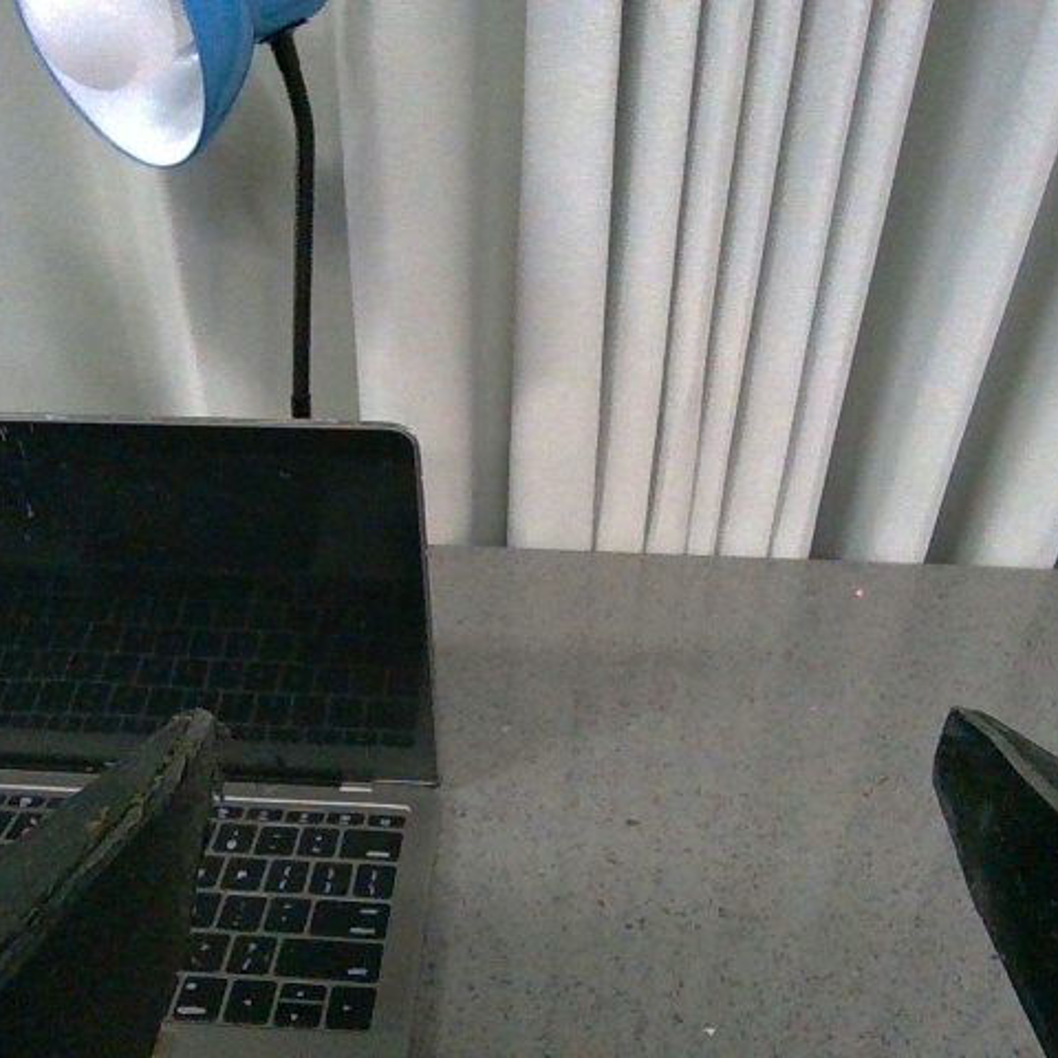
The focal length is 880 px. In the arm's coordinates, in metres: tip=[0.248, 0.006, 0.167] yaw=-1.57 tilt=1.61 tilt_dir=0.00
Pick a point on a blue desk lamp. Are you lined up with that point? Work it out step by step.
Blue desk lamp: at (153, 71)
Where the gripper would land if lowered vertically: below the picture
Offset right in the picture ≈ -0.147 m
Offset up in the picture ≈ 0.330 m
Picture right, in the arm's axes = (cos(yaw), sin(yaw)) = (cos(-1.57), sin(-1.57)) = (0.001, -1.000)
Picture up, in the arm's axes = (-sin(yaw), cos(yaw)) = (1.000, 0.001)
Move = offset right × picture right + offset up × picture up = -0.147 × (0.001, -1.000) + 0.330 × (1.000, 0.001) = (0.330, 0.147) m
Goal = tip + move = (0.248, 0.006) + (0.330, 0.147) = (0.578, 0.153) m
Length of the move = √(0.330² + 0.147²) = 0.361 m
Lined up (within 0.02 m)? 0.361 ≥ 0.02, so no
